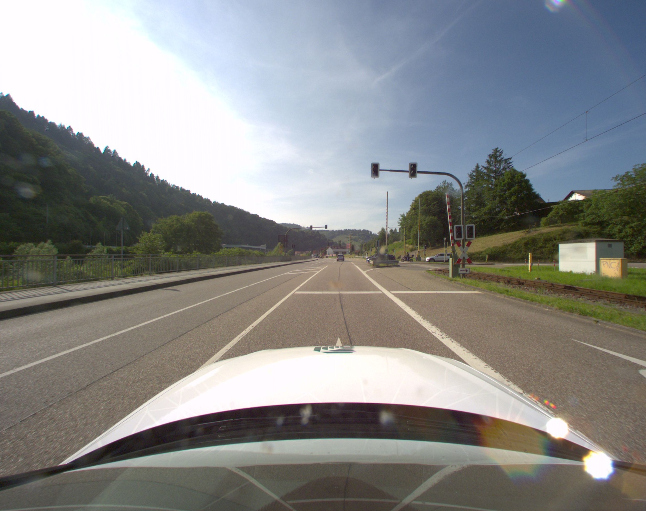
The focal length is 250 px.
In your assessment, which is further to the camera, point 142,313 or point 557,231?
point 557,231

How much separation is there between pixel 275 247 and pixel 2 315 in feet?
139

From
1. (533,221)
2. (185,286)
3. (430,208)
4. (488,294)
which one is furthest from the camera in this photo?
(430,208)

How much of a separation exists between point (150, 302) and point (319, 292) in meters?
5.59

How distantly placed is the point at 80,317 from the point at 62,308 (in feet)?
6.29

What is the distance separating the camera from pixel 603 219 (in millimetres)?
38925

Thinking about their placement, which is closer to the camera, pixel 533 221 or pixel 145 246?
pixel 533 221

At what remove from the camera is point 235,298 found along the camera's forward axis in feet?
28.7

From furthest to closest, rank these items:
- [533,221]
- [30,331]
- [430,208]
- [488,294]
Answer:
[430,208] > [533,221] > [488,294] > [30,331]

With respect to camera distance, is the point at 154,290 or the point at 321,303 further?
the point at 154,290

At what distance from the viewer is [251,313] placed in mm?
6427

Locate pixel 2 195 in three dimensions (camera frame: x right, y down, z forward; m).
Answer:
(-101.51, -18.86, 82.05)

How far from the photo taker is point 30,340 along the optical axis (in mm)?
4688

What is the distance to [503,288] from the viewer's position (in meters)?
9.60

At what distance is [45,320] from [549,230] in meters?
59.7

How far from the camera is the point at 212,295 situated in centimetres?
919

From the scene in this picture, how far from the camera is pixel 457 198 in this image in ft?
216

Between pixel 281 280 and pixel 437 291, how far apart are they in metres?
8.23

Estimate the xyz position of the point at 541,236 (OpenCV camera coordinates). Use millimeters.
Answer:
(37492, -3295, 41449)

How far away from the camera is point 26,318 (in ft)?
20.5

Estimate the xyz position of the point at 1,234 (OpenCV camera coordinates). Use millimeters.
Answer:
(-86361, -5521, 69667)

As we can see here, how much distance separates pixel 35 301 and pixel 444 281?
50.5ft

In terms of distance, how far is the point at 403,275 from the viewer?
1681 centimetres
